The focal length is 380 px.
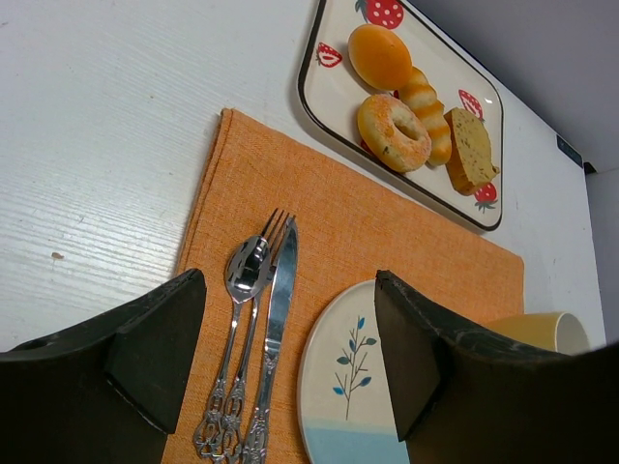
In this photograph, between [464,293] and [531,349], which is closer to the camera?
[531,349]

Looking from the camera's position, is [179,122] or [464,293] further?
[464,293]

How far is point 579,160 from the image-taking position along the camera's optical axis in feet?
2.624

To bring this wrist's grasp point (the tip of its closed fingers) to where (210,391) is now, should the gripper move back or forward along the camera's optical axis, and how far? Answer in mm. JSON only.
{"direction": "forward", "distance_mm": 128}

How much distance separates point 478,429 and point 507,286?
20.06 inches

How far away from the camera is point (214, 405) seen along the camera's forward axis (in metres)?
0.275

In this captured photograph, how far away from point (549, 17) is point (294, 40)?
43.1cm

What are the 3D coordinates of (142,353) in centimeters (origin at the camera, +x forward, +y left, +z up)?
(9.2, 3.9, -2.9)

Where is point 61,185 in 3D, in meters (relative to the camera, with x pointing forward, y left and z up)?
(0.257, 0.164, 0.035)

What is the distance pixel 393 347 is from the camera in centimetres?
11.7

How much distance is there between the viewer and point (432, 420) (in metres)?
0.082

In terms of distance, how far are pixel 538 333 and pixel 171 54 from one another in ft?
1.454

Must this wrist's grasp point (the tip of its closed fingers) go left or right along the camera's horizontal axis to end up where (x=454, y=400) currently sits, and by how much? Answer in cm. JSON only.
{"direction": "right", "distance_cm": 3.4}

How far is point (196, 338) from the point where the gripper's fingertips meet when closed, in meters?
0.041

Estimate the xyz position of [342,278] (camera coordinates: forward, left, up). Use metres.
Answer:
(0.367, -0.039, -0.042)

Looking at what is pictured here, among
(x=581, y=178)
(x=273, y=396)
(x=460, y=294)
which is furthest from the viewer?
(x=581, y=178)

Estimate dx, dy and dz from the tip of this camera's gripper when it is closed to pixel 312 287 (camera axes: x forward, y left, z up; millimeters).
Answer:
(197, -15, -30)

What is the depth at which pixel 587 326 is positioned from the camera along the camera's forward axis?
65.0cm

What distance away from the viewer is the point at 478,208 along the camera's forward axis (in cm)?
53.3

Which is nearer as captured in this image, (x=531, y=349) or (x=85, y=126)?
(x=531, y=349)

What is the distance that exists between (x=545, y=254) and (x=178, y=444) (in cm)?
62.1

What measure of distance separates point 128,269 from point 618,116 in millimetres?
864

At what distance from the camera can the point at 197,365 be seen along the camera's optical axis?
0.898 ft

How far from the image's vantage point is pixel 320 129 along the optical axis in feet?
1.248

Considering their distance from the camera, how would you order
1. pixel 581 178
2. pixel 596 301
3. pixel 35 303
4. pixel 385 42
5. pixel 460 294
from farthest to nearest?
pixel 581 178 > pixel 596 301 > pixel 460 294 > pixel 385 42 > pixel 35 303

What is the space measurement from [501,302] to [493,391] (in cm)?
50.5

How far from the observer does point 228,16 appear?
36.6 cm
